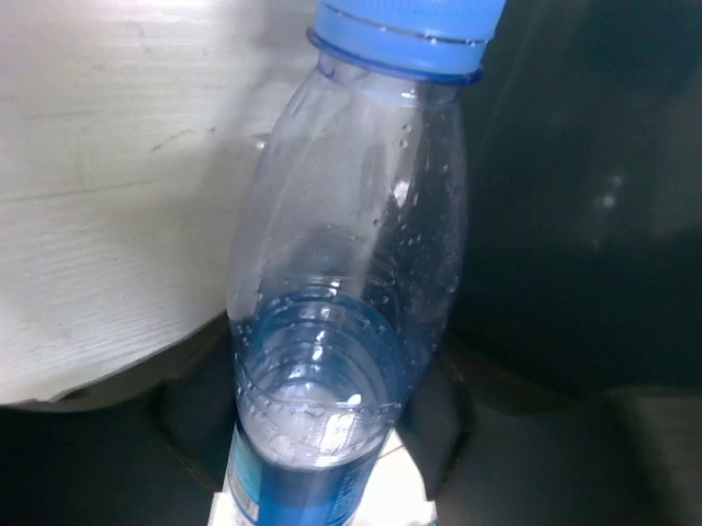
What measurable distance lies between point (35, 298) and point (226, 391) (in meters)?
0.057

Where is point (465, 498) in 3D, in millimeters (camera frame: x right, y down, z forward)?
(24, 46, 84)

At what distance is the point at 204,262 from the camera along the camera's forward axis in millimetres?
136

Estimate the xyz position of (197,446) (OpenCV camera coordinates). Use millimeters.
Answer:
(-34, 42, 101)

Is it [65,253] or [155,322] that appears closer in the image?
[65,253]

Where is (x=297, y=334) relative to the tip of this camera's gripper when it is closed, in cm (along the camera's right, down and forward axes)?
(-0.5, -0.2, -5.3)

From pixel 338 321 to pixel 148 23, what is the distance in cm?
7.4

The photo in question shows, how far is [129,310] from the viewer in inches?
5.21

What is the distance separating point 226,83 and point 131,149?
0.028 m

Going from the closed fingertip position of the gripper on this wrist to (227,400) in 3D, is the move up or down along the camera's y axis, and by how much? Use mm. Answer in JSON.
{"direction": "down", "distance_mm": 22}

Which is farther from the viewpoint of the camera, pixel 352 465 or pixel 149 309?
pixel 149 309

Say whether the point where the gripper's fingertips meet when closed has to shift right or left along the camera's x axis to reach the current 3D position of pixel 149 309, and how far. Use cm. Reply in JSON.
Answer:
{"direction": "left", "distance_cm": 5.6}

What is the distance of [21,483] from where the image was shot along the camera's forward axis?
0.168 ft

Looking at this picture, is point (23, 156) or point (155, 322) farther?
point (155, 322)

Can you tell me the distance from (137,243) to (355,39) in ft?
0.266

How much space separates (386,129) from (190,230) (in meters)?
0.068

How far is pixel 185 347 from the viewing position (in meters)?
0.102

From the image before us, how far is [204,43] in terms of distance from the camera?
96mm

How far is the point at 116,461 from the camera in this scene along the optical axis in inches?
2.58

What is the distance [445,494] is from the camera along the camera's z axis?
9.9 centimetres

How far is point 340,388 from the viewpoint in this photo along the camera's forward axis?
0.098 m

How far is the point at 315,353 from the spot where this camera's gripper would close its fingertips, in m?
0.053

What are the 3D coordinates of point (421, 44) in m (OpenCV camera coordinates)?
(0.014, -0.039, 0.074)

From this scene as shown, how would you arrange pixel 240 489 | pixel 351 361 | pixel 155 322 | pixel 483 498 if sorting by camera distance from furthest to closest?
1. pixel 155 322
2. pixel 240 489
3. pixel 351 361
4. pixel 483 498

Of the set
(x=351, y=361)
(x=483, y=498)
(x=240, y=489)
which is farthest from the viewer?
(x=240, y=489)

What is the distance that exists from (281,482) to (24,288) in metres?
0.083

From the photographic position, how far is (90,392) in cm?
7.3
